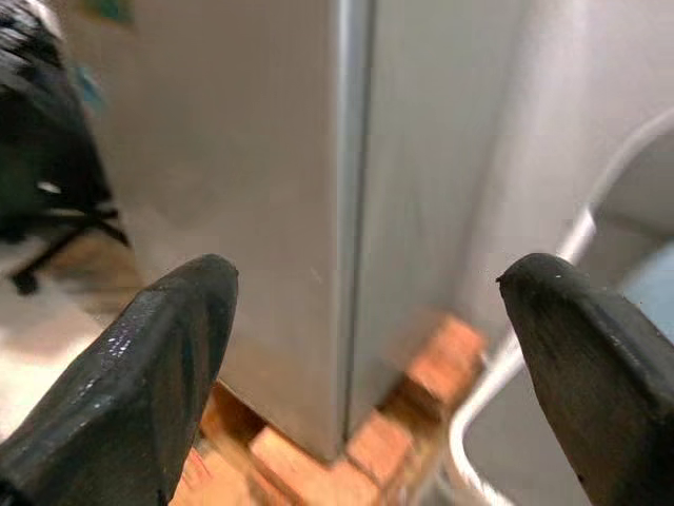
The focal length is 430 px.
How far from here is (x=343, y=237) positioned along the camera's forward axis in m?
0.375

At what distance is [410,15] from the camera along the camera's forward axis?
31.5 centimetres

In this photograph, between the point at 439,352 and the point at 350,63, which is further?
the point at 439,352

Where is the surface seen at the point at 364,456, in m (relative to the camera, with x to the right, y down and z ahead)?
(0.045, 0.334, 0.680)

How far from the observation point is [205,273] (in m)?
0.087

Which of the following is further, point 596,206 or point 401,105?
point 596,206

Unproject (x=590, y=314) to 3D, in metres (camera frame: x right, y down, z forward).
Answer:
(0.042, 0.011, 0.071)

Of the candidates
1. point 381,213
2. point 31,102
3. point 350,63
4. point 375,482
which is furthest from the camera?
point 31,102

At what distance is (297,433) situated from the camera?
667 millimetres

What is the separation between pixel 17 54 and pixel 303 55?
0.912 m

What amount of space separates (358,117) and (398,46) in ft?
0.202

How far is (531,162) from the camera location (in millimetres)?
697

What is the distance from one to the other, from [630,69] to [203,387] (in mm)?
676

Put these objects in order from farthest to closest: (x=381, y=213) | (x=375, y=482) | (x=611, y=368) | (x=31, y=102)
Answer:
1. (x=31, y=102)
2. (x=375, y=482)
3. (x=381, y=213)
4. (x=611, y=368)

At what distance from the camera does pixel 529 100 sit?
25.42 inches

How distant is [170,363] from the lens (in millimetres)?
66

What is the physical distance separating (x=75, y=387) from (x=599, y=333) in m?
0.078

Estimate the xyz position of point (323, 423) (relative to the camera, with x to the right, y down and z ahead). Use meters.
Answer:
(-0.017, 0.238, 0.580)

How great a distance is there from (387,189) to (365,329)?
188 mm

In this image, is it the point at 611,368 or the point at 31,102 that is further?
the point at 31,102

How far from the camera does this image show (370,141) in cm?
34.2

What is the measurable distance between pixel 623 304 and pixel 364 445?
69.7cm

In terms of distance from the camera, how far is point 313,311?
44.5 centimetres
